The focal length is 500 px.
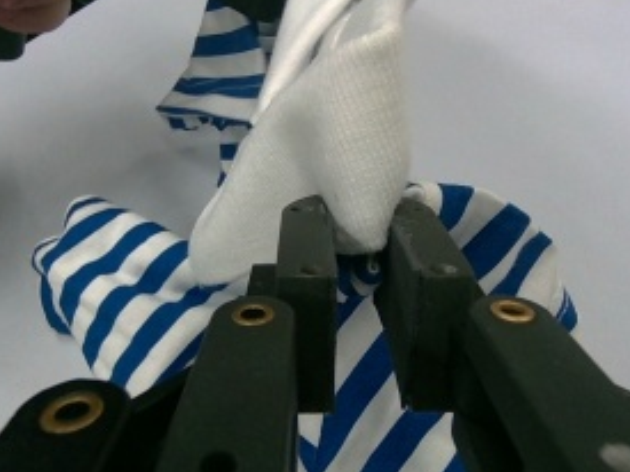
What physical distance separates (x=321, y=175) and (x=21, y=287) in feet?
0.77

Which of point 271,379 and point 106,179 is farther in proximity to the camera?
point 106,179

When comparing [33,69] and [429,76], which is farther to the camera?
[33,69]

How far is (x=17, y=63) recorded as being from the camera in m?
0.40

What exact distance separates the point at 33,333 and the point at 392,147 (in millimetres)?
232

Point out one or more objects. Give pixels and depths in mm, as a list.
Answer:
- white collar [337,170]: 98 mm
- striped cloth [131,294]: 187 mm

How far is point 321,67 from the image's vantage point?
0.10m

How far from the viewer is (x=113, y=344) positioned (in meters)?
0.18

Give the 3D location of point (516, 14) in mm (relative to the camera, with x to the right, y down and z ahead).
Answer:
(115, -126, 285)

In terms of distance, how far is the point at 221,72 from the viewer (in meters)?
0.22

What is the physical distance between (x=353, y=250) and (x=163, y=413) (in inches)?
2.01

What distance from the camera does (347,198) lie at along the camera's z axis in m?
0.10

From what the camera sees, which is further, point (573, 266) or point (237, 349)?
point (573, 266)

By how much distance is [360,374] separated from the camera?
0.11 m

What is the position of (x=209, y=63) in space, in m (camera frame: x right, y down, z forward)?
(-0.047, -0.077, 0.224)

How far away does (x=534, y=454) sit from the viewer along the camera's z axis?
5.3 cm

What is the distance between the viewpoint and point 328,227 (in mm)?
98
